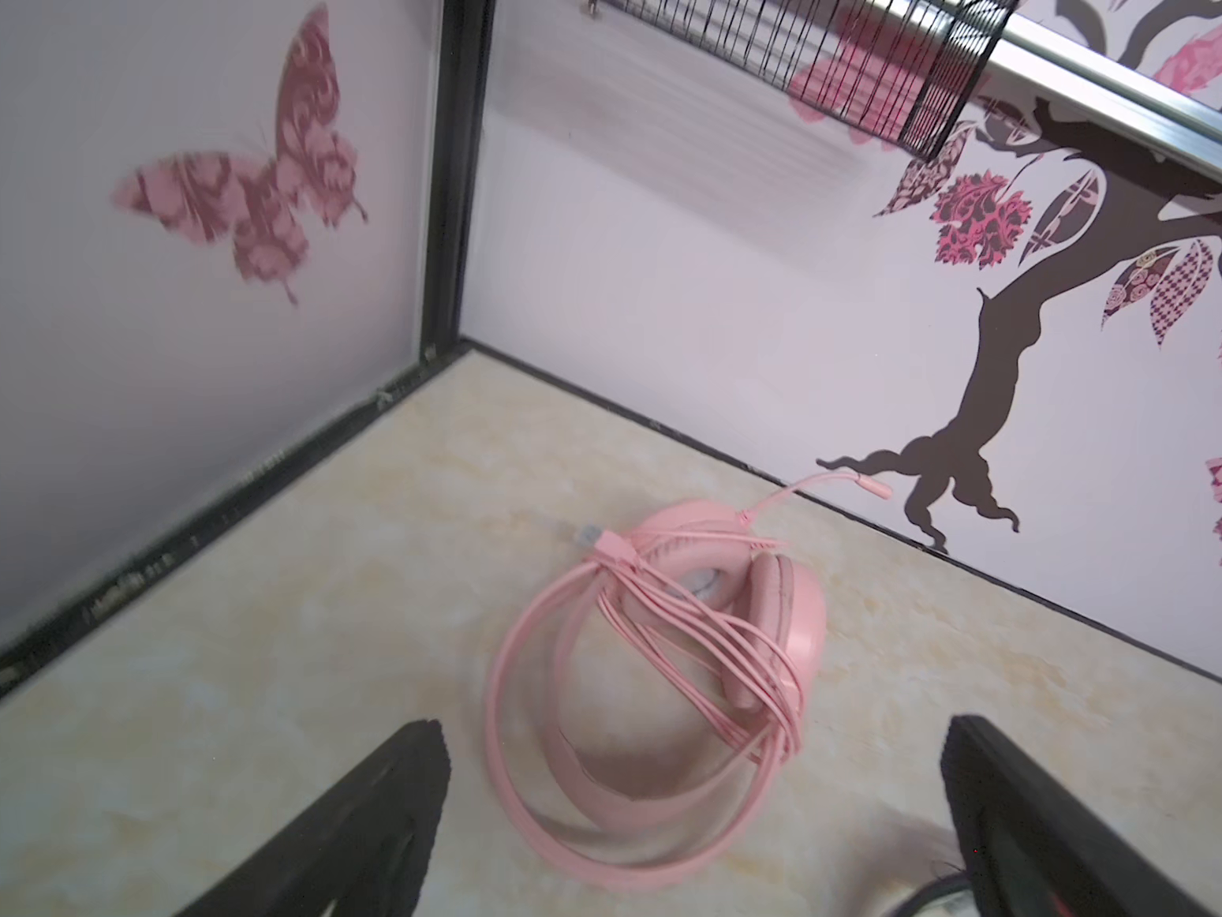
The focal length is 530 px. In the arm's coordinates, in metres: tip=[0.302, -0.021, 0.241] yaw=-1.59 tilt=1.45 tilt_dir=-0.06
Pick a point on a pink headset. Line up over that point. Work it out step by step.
Pink headset: at (663, 656)
Where the gripper would land: below the picture
Offset right in the picture ≈ 0.064 m
Offset up in the picture ≈ 0.187 m
Picture right, in the arm's axes = (cos(yaw), sin(yaw)) = (cos(-1.59), sin(-1.59)) = (-0.019, -1.000)
Picture up, in the arm's axes = (-sin(yaw), cos(yaw)) = (1.000, -0.019)
Move = offset right × picture right + offset up × picture up = 0.064 × (-0.019, -1.000) + 0.187 × (1.000, -0.019) = (0.186, -0.068) m
New position = tip + move = (0.302, -0.021) + (0.186, -0.068) = (0.488, -0.089) m
Distance to move = √(0.186² + (-0.068)²) = 0.198 m
Already lined up (within 0.02 m)? 0.198 ≥ 0.02, so no
